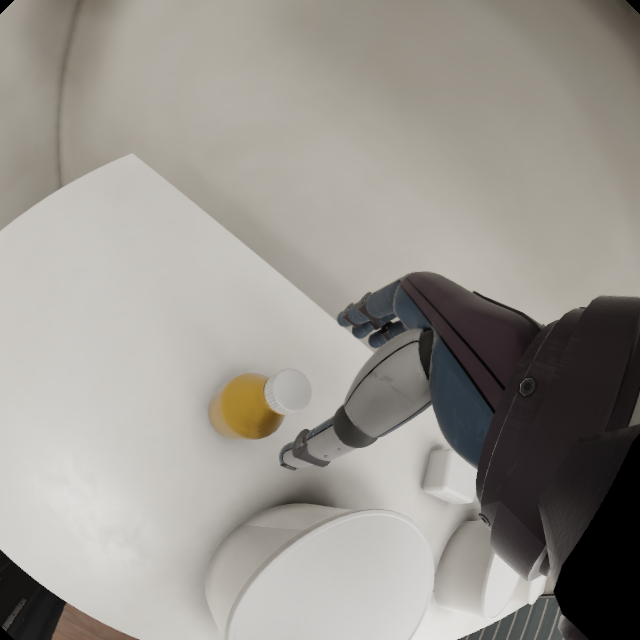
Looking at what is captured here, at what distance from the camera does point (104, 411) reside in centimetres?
21.8

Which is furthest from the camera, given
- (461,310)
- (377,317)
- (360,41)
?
(360,41)

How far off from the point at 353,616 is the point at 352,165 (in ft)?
2.220

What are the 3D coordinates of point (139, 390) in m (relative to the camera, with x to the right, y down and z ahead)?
(-0.209, 0.082, 0.253)

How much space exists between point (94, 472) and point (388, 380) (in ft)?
1.048

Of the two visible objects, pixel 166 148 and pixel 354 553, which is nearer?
pixel 354 553

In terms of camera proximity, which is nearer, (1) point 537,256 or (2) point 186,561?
(2) point 186,561

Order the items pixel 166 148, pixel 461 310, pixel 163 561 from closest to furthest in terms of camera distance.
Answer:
pixel 461 310, pixel 163 561, pixel 166 148

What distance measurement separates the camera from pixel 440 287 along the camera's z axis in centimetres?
8.6

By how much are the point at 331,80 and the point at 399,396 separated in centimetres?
53.6

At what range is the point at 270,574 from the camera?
0.458 feet

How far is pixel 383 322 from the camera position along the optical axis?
0.174 m

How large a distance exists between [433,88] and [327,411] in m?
0.568

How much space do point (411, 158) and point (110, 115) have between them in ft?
3.106

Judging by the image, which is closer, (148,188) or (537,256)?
(148,188)

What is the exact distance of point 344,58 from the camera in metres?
0.310

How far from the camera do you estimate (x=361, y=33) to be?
26.4 cm

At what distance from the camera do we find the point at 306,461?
0.104 metres

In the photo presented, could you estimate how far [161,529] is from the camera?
194 mm

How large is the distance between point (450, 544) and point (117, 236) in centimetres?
84.7

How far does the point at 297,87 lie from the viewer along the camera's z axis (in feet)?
1.231

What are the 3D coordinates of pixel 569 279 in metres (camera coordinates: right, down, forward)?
(0.559, -0.091, 0.408)

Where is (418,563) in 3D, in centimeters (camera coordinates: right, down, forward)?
(11.8, 29.1, 20.9)
